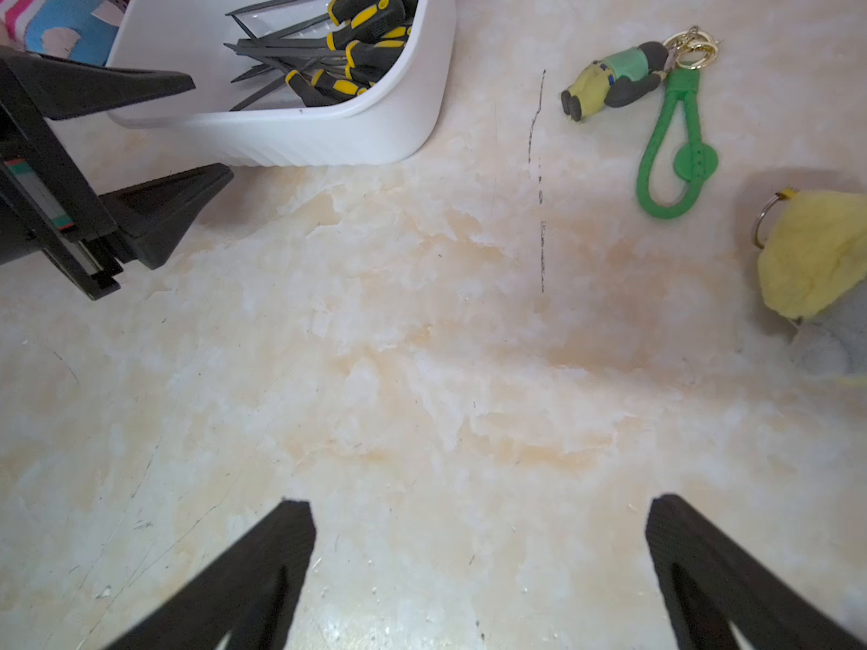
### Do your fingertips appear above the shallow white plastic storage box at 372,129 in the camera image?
No.

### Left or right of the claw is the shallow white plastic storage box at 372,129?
Left, I think.

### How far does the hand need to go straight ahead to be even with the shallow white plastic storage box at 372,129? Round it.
Estimated 0.18 m.

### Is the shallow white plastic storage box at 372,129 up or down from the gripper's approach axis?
It's up in the gripper's frame.

